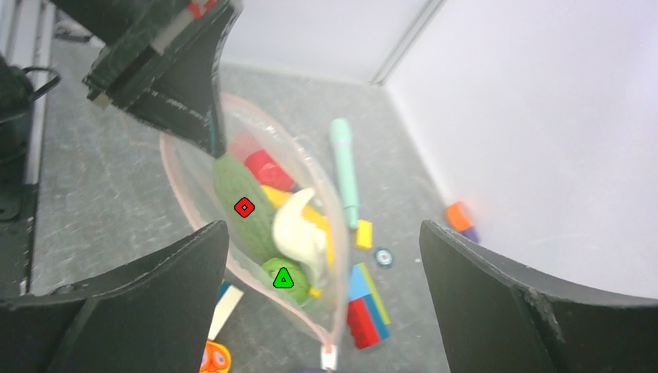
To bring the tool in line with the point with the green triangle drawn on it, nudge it left.
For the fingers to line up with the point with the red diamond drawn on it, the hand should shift 72 millimetres to the left.
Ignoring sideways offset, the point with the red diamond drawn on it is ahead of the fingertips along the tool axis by 95 millimetres.
